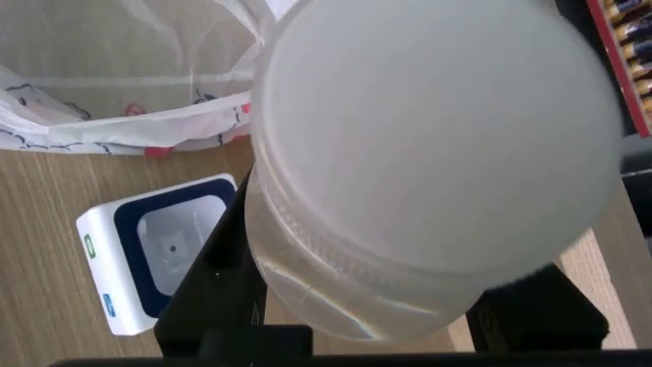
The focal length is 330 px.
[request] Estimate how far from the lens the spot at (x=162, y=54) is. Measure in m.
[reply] Maybe 0.332 m.
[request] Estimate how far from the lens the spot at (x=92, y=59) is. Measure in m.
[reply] Maybe 0.292 m.
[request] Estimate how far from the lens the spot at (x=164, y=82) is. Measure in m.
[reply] Maybe 0.327 m.
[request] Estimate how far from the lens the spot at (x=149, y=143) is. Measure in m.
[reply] Maybe 0.259 m.
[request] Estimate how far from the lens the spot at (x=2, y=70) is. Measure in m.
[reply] Maybe 0.247 m.
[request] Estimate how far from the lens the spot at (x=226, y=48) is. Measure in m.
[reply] Maybe 0.376 m.
